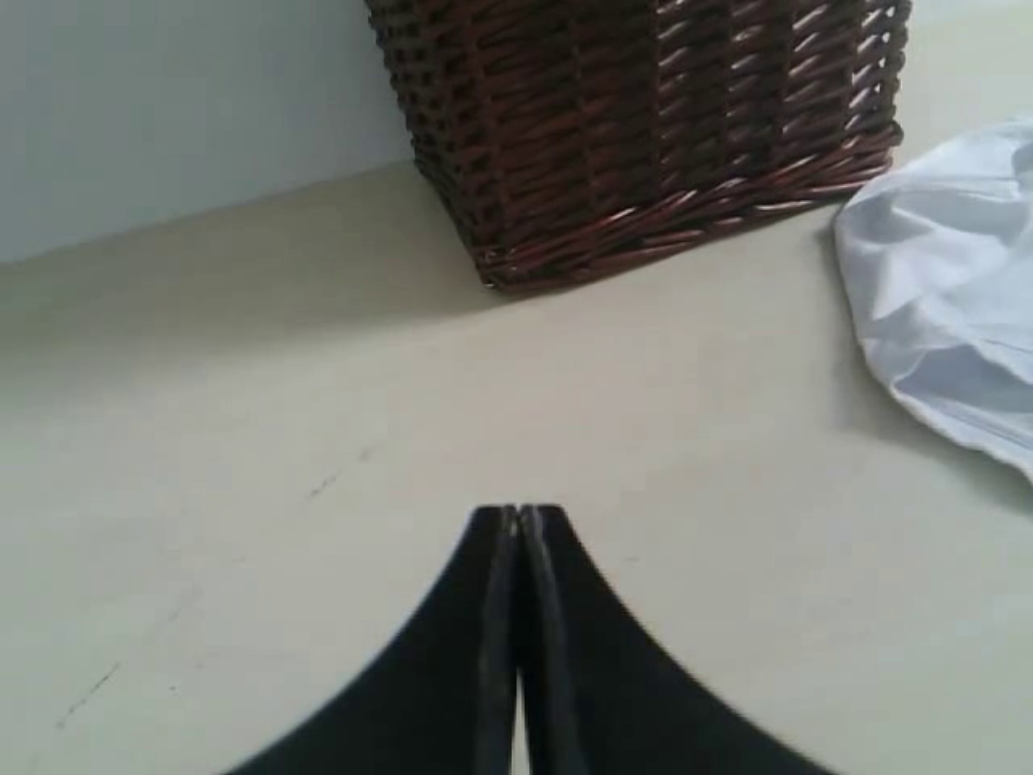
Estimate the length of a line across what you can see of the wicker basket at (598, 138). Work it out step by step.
Real size ≈ 31.5 cm
Edges: (414, 144), (894, 144)
Size in pixels = 894 − 414 = 480 px
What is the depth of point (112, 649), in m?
0.317
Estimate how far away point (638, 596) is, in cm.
29.8
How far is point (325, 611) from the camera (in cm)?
31.6
